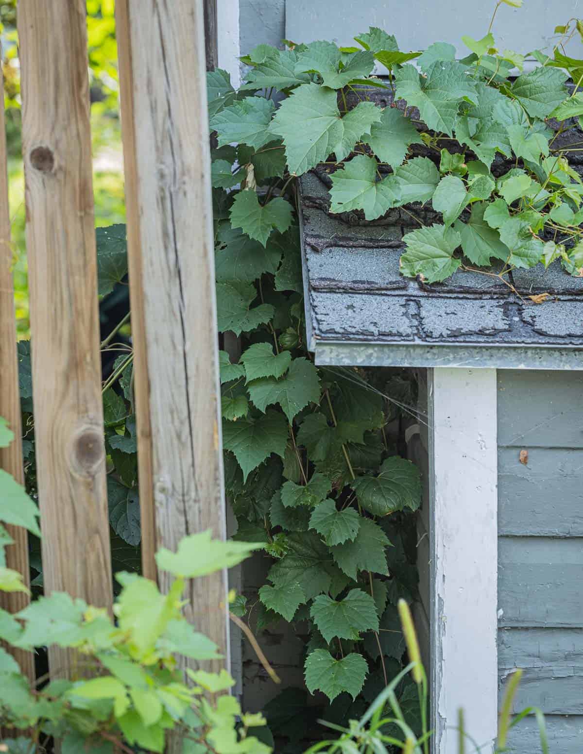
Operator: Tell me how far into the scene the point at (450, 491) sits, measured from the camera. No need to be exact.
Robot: Around 5 ft.
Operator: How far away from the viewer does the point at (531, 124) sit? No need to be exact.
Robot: Around 5 ft.
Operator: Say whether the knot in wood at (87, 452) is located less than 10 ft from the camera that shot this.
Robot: Yep.
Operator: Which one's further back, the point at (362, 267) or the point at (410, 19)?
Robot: The point at (410, 19).
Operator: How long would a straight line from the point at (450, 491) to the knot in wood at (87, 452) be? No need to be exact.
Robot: Around 2 ft.
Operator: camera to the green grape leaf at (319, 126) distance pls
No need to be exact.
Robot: Around 5 ft.
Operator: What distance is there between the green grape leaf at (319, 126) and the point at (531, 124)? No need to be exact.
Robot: Around 1 ft.
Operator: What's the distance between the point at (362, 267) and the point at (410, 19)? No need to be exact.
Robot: Around 2 ft.
